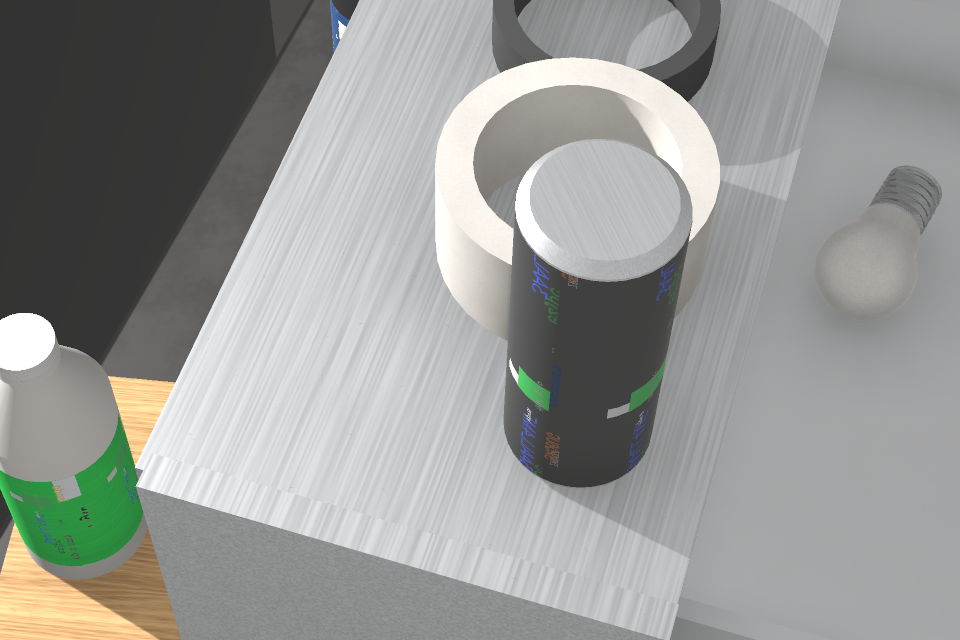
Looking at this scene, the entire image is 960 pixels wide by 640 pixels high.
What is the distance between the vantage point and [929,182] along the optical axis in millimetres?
767

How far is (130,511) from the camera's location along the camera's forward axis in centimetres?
87.6

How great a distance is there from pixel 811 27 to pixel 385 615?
307 mm

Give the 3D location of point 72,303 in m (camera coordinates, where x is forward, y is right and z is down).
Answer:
(1.679, -0.385, -0.016)

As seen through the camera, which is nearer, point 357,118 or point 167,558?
point 167,558

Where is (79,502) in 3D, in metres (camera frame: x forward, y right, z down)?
(0.833, -0.188, 0.085)

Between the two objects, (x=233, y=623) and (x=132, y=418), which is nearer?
(x=233, y=623)

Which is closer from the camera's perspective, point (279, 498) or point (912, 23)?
point (279, 498)

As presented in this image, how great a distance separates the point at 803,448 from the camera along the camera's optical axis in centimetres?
72.9

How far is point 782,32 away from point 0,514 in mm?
1127

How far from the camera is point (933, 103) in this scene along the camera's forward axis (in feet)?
2.739

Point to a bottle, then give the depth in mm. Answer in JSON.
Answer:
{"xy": [64, 454], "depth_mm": 798}

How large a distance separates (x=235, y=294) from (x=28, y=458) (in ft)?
0.598

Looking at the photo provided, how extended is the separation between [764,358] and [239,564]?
0.801ft

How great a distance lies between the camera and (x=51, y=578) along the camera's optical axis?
0.894 meters

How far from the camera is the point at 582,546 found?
0.612m

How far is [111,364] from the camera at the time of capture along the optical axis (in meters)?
0.967

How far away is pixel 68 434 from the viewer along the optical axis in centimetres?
79.5
